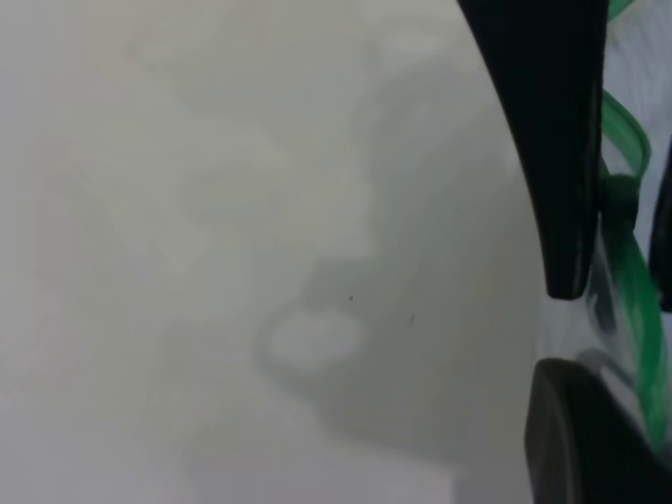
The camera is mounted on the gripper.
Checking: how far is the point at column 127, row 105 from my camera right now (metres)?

0.412

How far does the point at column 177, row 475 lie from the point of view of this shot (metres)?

0.301

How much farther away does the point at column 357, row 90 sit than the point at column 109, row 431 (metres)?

0.074

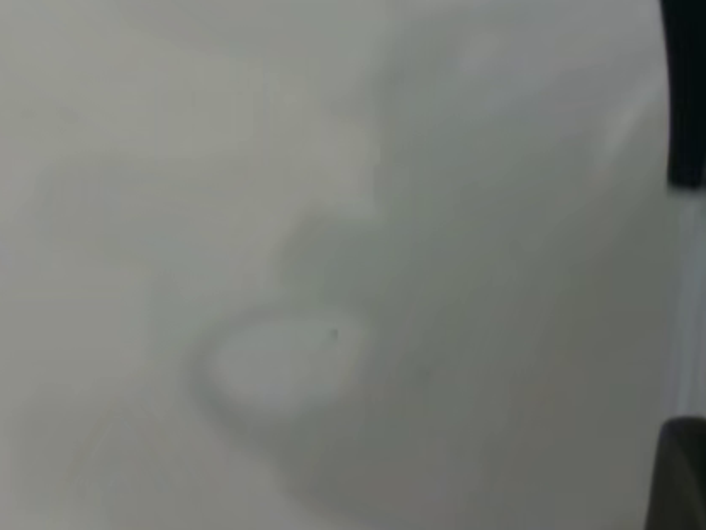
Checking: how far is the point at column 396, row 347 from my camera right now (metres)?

0.329

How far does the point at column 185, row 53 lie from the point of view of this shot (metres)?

0.397

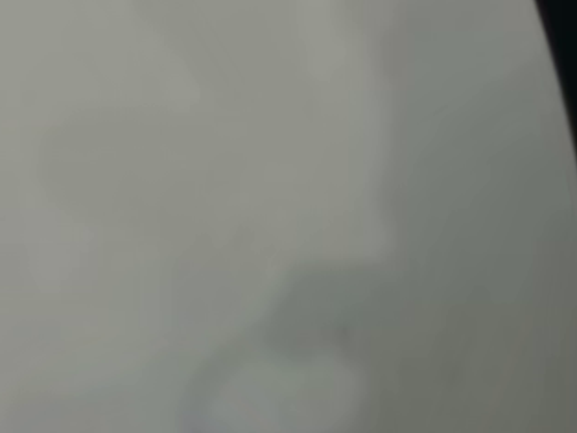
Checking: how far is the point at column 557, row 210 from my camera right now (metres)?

0.329

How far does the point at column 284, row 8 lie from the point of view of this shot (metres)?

0.386

